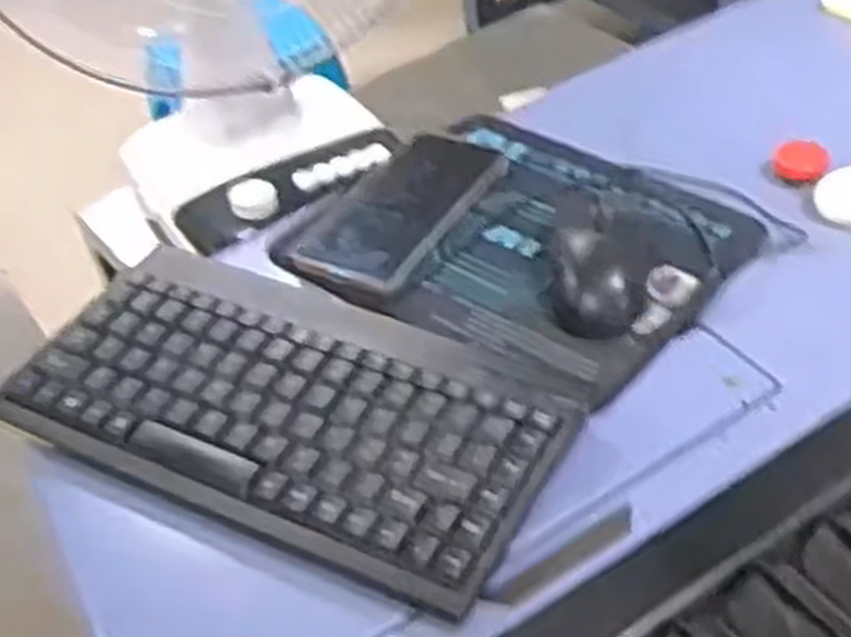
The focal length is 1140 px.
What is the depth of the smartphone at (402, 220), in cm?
75.7
